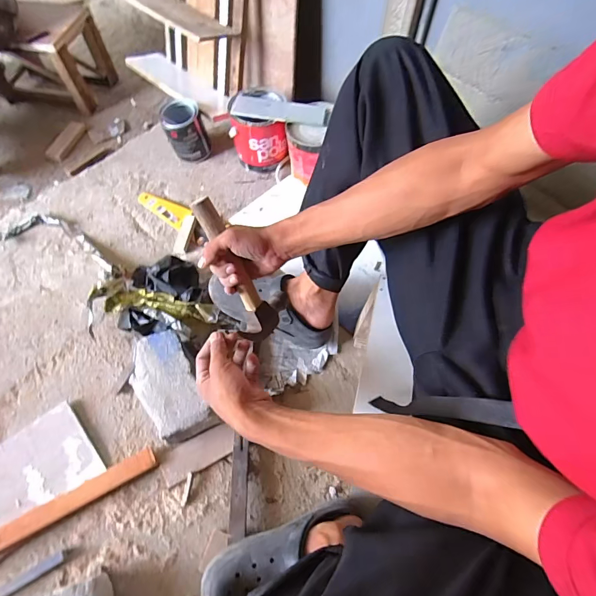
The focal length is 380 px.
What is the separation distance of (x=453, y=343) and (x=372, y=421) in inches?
5.87

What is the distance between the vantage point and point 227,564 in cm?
55.7

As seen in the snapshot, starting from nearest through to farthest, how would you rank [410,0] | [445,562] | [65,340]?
[445,562] < [410,0] < [65,340]

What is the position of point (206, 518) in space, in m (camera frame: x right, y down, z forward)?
(-0.165, 0.396, 0.674)

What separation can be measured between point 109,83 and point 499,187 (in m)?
1.368

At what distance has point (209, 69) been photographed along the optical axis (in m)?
1.069

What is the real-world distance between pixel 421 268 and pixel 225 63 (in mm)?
852

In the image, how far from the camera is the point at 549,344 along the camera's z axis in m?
0.298

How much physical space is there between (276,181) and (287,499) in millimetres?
782

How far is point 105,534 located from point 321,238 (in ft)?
2.114

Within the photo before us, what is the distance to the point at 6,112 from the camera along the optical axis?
1.229 metres

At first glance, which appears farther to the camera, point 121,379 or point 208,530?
point 121,379

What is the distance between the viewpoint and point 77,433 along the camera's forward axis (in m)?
0.730

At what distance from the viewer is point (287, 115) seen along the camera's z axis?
93.7 cm

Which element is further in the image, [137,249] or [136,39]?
[136,39]

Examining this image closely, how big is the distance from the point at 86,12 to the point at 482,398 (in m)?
1.461

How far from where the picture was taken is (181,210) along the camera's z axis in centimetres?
98.9

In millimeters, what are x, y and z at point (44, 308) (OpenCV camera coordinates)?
(-583, 25, 864)

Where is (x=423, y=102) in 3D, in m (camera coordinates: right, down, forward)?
(0.157, -0.244, 0.469)

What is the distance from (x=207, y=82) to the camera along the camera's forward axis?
1.102 meters

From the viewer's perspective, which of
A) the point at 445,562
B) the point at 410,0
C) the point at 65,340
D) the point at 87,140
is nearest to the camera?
the point at 445,562

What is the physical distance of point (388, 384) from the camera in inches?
22.10

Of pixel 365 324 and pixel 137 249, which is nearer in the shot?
pixel 365 324
